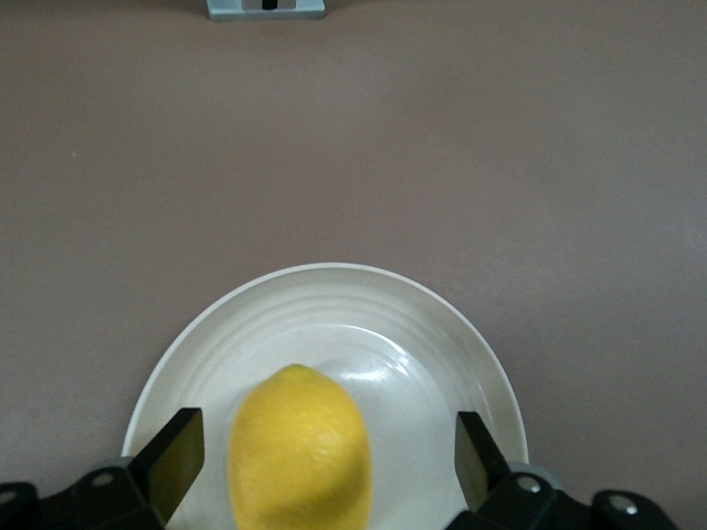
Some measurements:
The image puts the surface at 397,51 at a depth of 31.2 centimetres.
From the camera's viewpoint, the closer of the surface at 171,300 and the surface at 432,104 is the surface at 171,300.
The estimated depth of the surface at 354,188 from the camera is 27.2 centimetres.
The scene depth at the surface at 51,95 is 24.6 centimetres.
